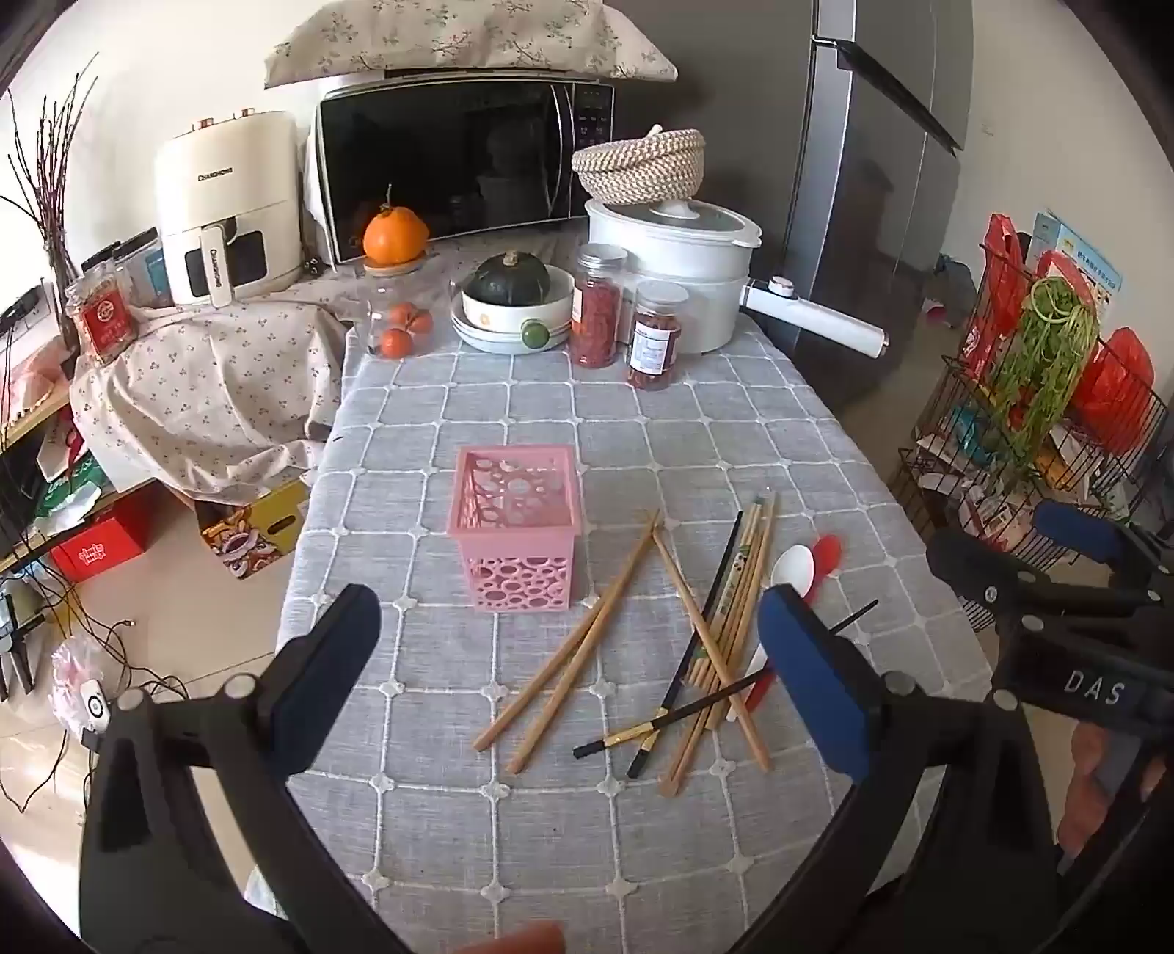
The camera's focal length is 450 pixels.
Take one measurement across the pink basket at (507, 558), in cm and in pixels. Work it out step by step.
Actual size ~ 11.7 cm
Opposite edges: (514, 445), (514, 610)
Apparent size = 610 - 445 = 165 px
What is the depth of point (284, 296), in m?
0.53
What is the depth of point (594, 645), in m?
0.30
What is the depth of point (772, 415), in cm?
49.8
